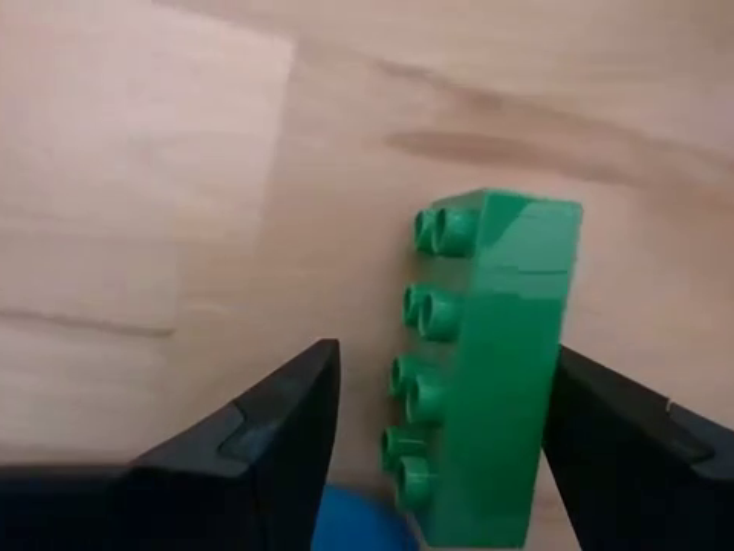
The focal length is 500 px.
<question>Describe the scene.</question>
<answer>A green toy building brick with round studs lies on a light wooden surface, between the dark fingers of a gripper. Part of a rounded blue object shows at the bottom edge.</answer>
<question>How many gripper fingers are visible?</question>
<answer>Two gripper fingers are visible.</answer>
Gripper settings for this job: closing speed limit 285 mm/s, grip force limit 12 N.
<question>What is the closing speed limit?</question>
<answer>285 mm/s</answer>
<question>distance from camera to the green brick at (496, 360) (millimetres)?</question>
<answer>86mm.</answer>
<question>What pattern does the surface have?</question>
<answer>It has a wood grain with some darker brown streaks.</answer>
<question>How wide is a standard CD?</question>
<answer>About 12 cm across</answer>
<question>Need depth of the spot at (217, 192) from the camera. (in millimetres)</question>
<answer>113mm.</answer>
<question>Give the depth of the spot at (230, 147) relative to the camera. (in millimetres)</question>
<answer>112mm.</answer>
